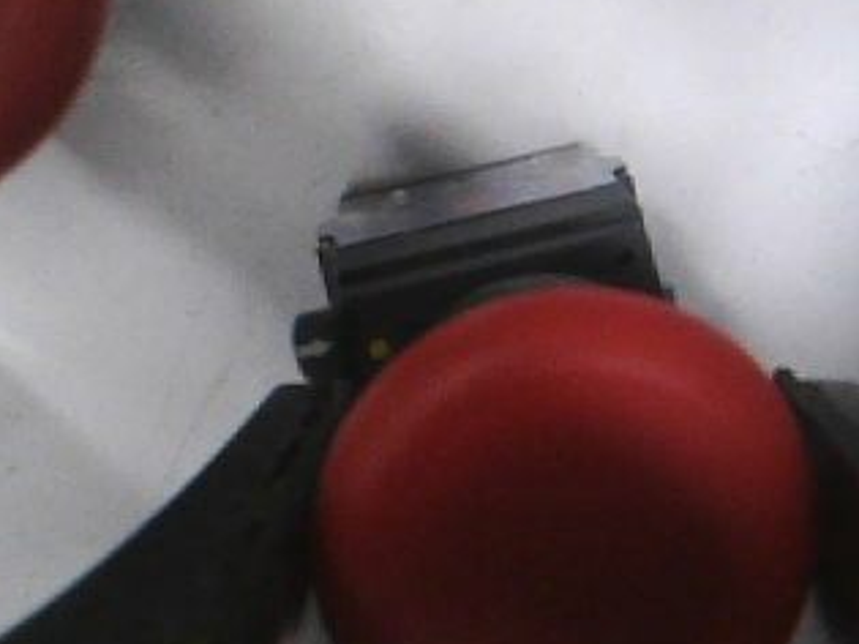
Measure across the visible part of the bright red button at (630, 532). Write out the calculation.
Real span ≈ 3.8 cm
Opposite edges: (320, 532), (811, 532)
Apparent span = 811 - 320 = 491 px
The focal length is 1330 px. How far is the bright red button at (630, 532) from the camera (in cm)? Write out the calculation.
Depth = focal length × real span / apparent span = 1330 × 3.8 / 491 = 10.3 cm
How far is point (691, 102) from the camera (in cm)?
17.4
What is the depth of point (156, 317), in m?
0.165
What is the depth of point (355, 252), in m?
0.140
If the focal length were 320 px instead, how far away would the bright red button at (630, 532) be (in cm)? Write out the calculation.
Depth = focal length × real span / apparent span = 320 × 3.8 / 491 = 2.5 cm
